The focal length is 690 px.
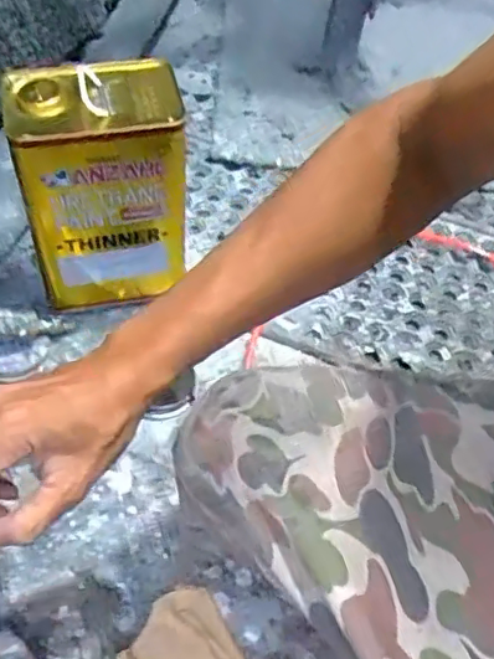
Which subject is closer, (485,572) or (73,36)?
(485,572)

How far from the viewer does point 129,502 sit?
2.269 ft

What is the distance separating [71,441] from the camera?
38.0cm

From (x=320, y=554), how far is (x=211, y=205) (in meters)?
0.716

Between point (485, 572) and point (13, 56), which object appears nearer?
point (485, 572)

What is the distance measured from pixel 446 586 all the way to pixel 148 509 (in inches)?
16.80

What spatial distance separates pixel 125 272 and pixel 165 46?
2.250 ft

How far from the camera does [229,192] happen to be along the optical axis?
0.997 m

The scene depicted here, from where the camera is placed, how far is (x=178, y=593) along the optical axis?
63.1 cm

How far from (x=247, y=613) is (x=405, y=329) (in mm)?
405

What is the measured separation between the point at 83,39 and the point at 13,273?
1.483ft

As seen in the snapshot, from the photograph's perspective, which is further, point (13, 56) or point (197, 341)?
point (13, 56)

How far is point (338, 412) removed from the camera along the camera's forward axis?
14.77 inches

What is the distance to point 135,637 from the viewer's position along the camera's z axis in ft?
1.993

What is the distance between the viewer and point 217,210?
974 millimetres

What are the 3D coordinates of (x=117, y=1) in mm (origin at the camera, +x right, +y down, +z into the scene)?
(-220, -555, 1169)

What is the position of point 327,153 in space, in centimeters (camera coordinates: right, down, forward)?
(4.8, -10.6, 41.9)

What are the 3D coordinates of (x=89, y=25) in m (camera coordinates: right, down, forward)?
(-0.253, -0.489, 1.109)

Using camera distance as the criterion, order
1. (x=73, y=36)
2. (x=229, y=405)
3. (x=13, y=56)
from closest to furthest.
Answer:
(x=229, y=405) < (x=13, y=56) < (x=73, y=36)

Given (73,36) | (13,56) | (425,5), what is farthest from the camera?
(425,5)

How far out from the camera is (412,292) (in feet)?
2.965

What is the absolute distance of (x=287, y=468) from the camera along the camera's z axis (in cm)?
35.9

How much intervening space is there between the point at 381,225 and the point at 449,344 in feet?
1.578
